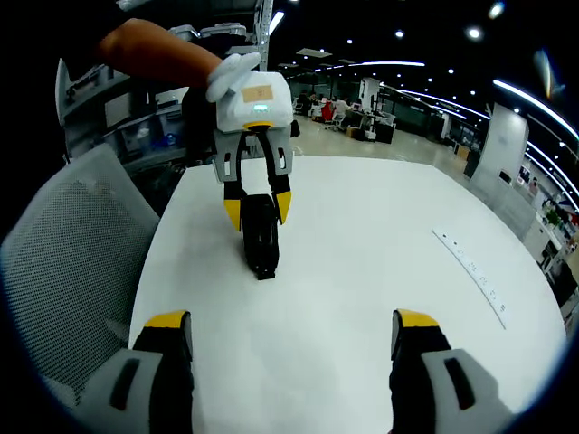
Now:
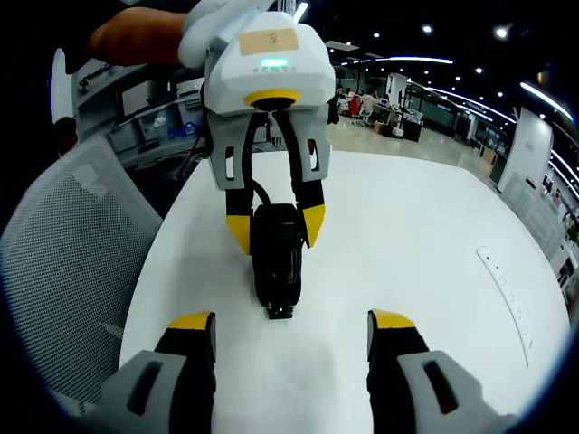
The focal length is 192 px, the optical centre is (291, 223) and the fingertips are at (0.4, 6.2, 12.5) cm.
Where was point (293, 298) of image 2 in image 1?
[274, 261]
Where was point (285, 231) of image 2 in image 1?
[266, 210]
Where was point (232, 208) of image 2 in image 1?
[229, 194]
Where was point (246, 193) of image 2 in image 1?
[238, 184]
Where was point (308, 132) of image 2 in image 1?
[278, 143]
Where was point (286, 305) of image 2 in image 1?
[270, 266]
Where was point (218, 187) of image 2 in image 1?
[219, 180]
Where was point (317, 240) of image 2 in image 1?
[288, 218]
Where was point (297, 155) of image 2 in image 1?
[271, 158]
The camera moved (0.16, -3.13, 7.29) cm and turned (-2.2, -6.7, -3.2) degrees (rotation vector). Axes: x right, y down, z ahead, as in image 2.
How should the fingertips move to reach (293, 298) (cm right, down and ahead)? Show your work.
In image 1: (274, 261)
Lens distortion: too large to triangulate
Estimated depth: about 17.7 cm
Right of the camera: about 0.2 cm
Down from the camera: about 7.3 cm
From the fingertips = (right, down, depth) - fingertips = (0.2, 7.3, 17.7) - (0.4, 6.2, 12.5) = (-0.2, 1.1, 5.2) cm
If I closed now, would that point be between the fingertips? no
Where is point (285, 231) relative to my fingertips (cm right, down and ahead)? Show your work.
In image 1: (266, 210)
Lens distortion: small
With the camera's turn undone = (266, 210) rotated by (2.2, 6.7, 3.2) degrees = (290, 202)
Shift in y = 202 - 231 = -29 px
Pixels from centre = 202 - 223 = -21 px
Depth = (focal length * move down - pixels from centre * move ahead) / shift = (192 * (-3.13) - (-21) * 7.29) / (-29) = (-600.96 - (-153.09)) / (-29) = -447.87 / (-29) = 15.4 cm
Right of the camera = (x - centre x) * depth / focal length = (285 - 291) * 15.4 / 192 = -0.5 cm
Down from the camera = (y - centre y) * depth / focal length = (231 - 223) * 15.4 / 192 = 0.6 cm
From the fingertips = (right, down, depth) - fingertips = (-0.5, 0.6, 15.4) - (0.4, 6.2, 12.5) = (-0.9, -5.6, 2.9) cm
If I closed now, would that point be between the fingertips? no
